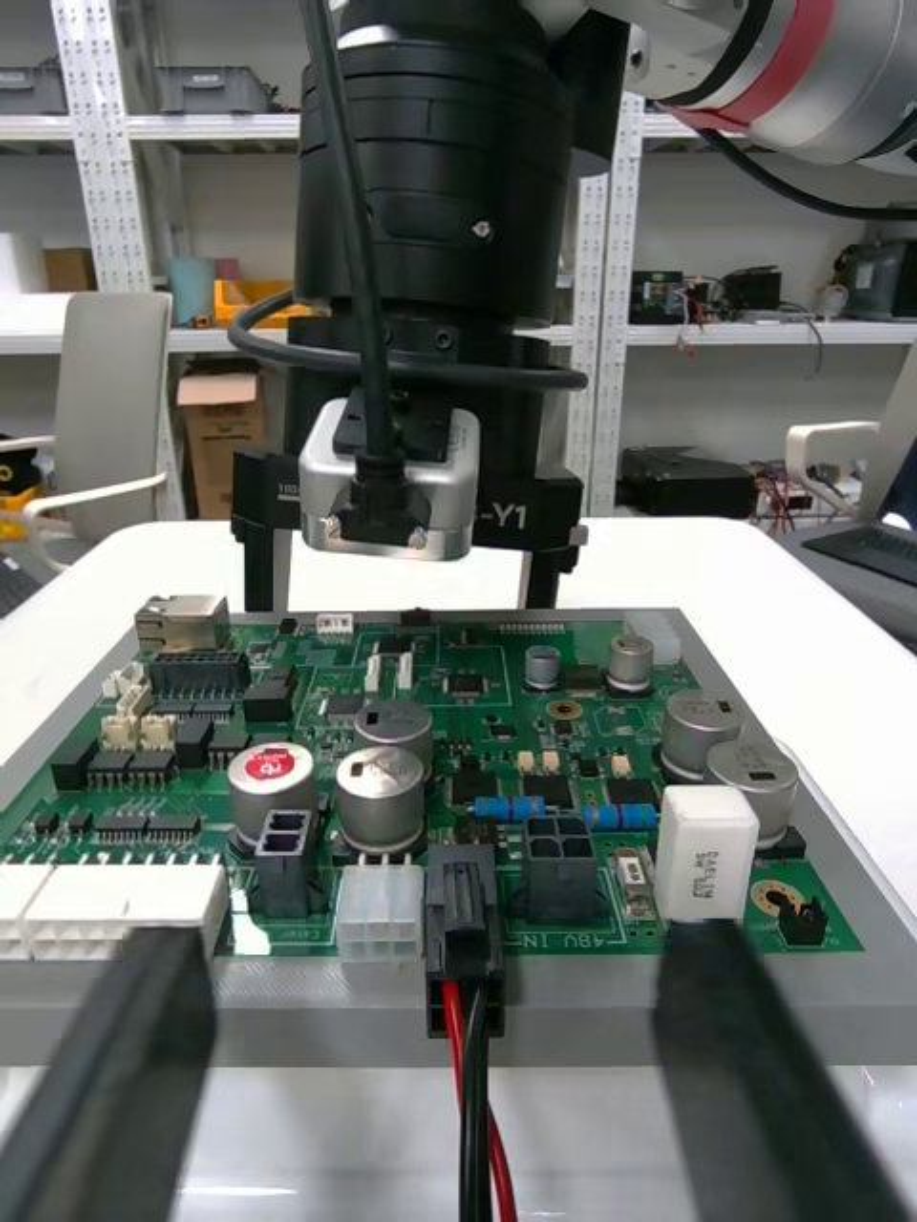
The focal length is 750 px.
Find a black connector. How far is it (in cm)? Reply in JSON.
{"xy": [463, 902], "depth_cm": 12.5}
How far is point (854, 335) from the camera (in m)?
2.361
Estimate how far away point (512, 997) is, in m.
0.119
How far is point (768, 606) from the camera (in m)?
0.637
